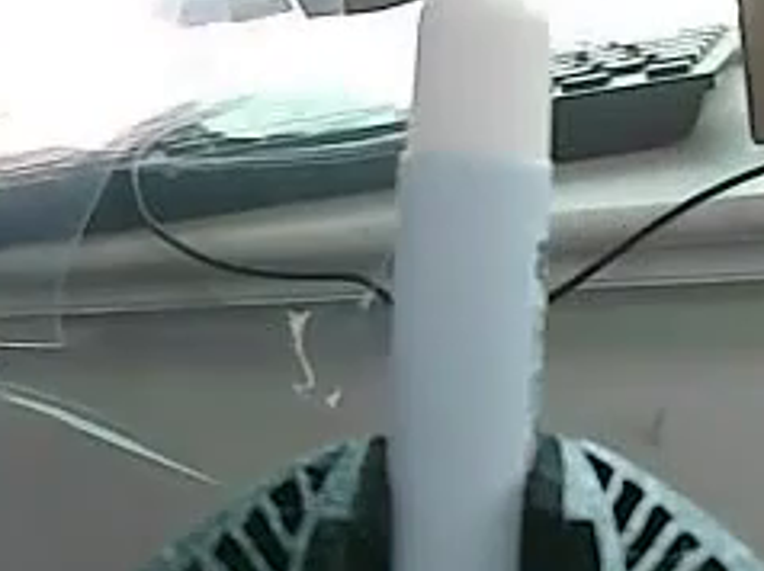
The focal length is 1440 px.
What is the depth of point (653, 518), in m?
0.121
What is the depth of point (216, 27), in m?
0.697
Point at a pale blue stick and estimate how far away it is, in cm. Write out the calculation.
Position in the image: (463, 354)
Edge pixels: (391, 490), (523, 496)
Span in the image = √((523 - 391)² + (496 - 490)²) = 132 px
Physical span ≈ 1.2 cm
Depth = focal length × physical span / span in the image = 1440 × 1.2 / 132 = 13.1 cm
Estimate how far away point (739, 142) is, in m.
0.451
